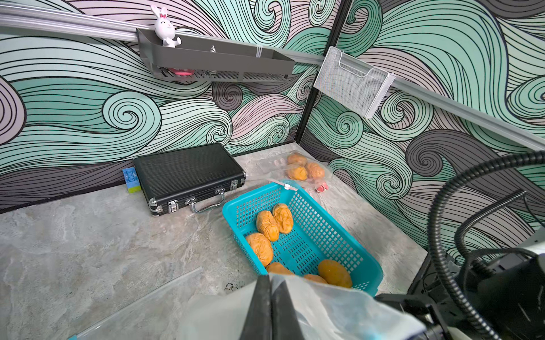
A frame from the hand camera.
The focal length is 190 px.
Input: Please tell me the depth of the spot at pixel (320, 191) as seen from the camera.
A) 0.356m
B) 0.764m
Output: B
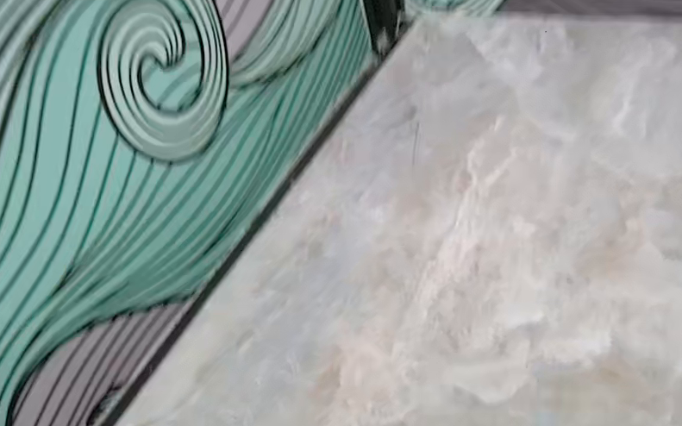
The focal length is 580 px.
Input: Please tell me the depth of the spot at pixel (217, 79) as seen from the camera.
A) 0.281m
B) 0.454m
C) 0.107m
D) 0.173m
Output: B
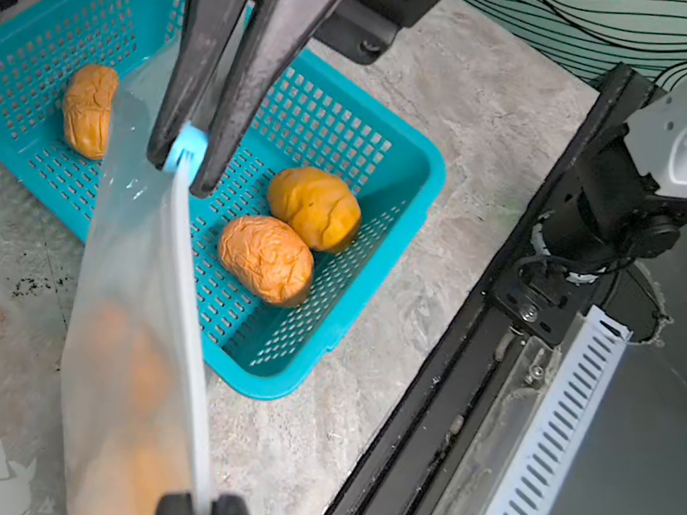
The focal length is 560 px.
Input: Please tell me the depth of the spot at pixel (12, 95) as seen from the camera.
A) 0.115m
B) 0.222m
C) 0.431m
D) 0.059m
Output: C
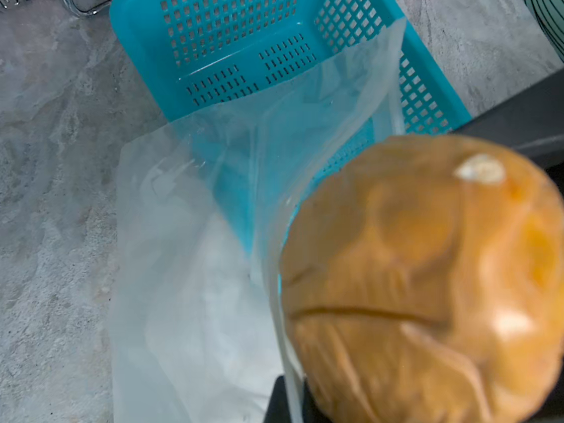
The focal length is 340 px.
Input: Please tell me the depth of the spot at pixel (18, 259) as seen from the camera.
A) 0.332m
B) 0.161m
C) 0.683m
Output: A
